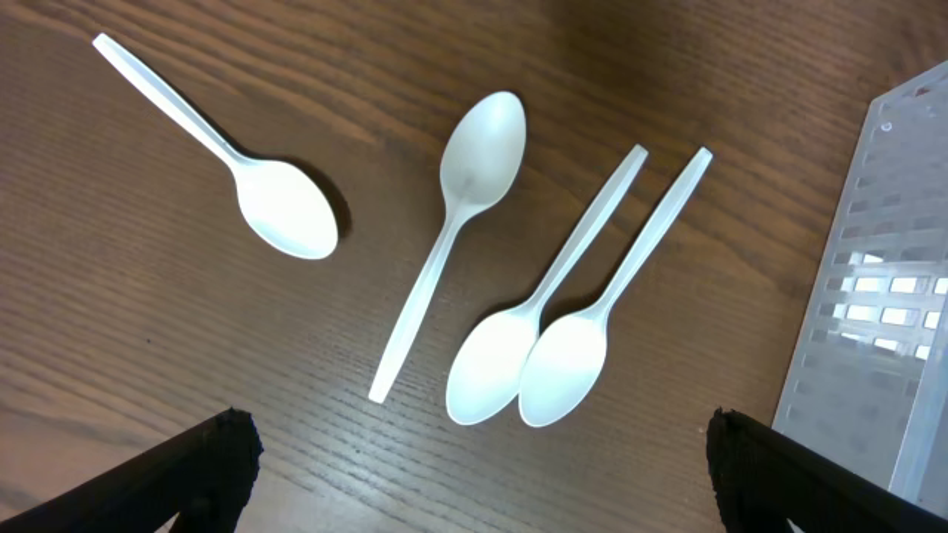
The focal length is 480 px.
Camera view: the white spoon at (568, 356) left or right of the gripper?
right
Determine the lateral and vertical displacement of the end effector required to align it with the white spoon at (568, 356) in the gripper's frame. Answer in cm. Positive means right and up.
[4.6, -7.2]
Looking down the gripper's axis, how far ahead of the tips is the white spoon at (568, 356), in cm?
12.5
